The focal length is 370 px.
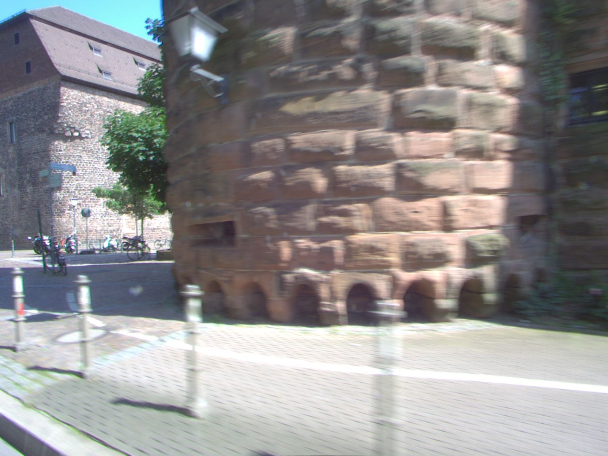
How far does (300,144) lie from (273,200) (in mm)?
753

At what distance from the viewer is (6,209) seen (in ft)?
124

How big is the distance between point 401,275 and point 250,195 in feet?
7.07

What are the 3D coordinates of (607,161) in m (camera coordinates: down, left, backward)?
(-0.96, -4.53, -5.35)

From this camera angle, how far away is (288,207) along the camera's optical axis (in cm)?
471

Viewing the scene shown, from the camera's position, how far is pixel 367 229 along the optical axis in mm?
4525

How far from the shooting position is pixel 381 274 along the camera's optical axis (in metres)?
4.51

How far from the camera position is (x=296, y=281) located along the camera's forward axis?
15.4ft

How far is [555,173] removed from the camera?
5.49 meters

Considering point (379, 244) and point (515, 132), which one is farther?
point (515, 132)

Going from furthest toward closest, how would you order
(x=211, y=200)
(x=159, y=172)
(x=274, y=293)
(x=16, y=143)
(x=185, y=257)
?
(x=16, y=143) > (x=159, y=172) > (x=185, y=257) > (x=211, y=200) > (x=274, y=293)

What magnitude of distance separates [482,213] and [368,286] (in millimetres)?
1704

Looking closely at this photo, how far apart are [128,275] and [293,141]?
850 cm

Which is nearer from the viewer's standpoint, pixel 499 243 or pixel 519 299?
pixel 499 243

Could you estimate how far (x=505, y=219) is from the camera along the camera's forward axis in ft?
15.7

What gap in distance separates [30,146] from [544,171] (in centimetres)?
4206

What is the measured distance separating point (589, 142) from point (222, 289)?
5.97 meters

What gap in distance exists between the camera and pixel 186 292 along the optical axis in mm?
6082

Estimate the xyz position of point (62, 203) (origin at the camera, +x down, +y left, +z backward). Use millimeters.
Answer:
(-2064, 21114, -33952)

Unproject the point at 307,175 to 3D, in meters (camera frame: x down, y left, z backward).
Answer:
(-0.61, -0.04, -4.57)

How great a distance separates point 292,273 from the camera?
185 inches

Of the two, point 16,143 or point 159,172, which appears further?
point 16,143

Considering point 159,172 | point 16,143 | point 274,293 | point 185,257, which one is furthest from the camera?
point 16,143
